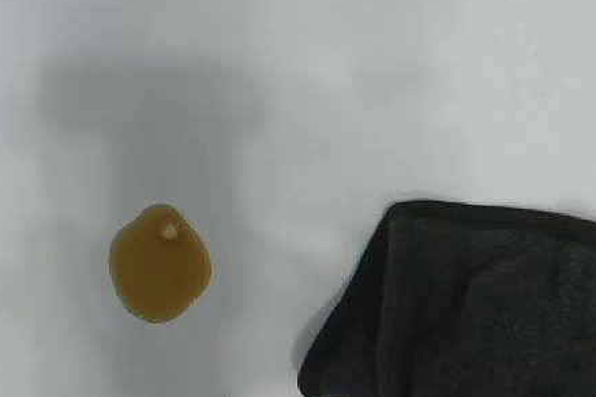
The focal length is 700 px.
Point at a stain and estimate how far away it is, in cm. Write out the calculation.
Pixel: (160, 261)
Opposite edges: (124, 226), (190, 305)
Span in the image = sqrt((190 - 124)**2 + (305 - 226)**2) = 103 px
True span ~ 4.2 cm
Distance from the camera = focal length * true span / span in the image = 700 * 4.2 / 103 = 28.5 cm
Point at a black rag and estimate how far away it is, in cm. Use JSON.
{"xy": [508, 379], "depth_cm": 21.5}
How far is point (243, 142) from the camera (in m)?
0.272
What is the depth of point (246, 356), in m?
0.269
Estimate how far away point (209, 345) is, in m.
0.274
